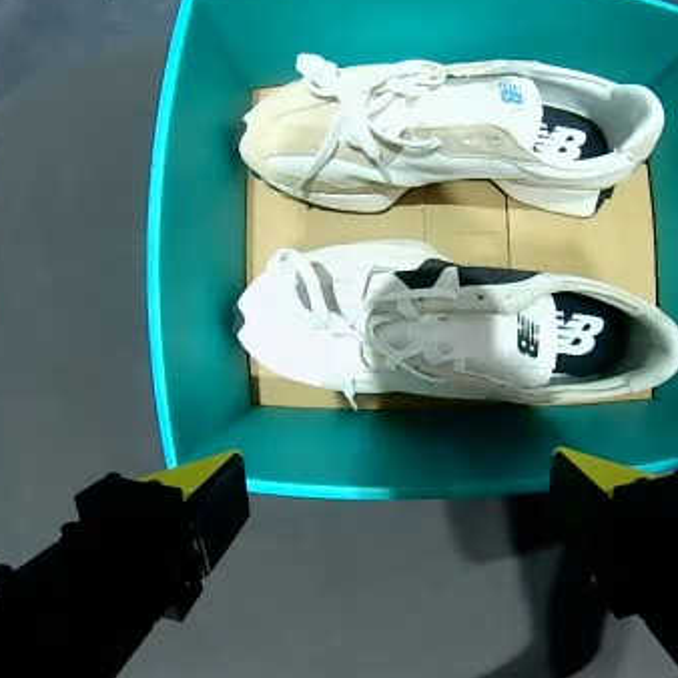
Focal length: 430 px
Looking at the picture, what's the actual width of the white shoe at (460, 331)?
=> Somewhere near 8.1 centimeters.
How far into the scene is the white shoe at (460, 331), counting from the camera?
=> Maybe 23.4 centimeters.
